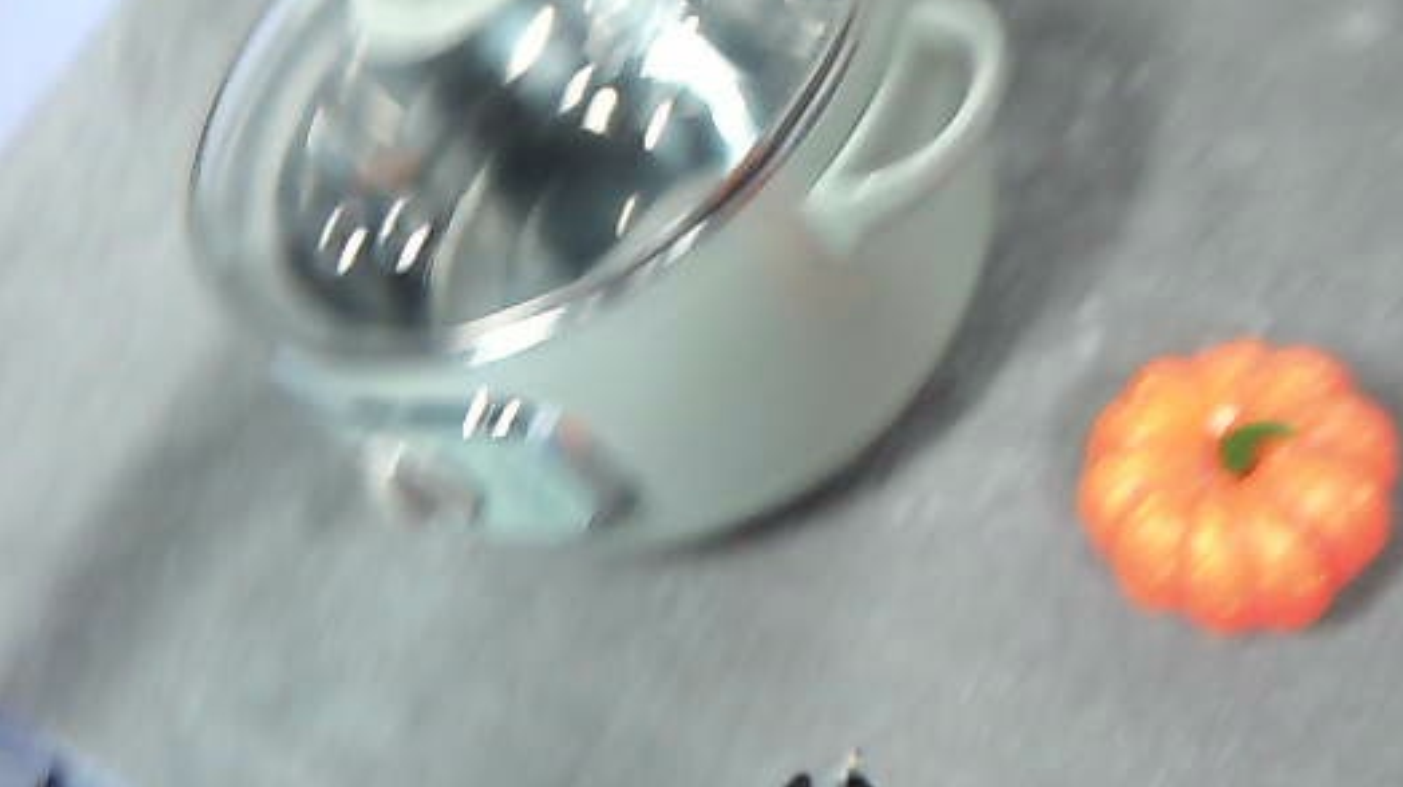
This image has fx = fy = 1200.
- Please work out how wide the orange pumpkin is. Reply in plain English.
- Roughly 80 millimetres.
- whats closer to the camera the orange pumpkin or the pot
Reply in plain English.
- The orange pumpkin is closest.
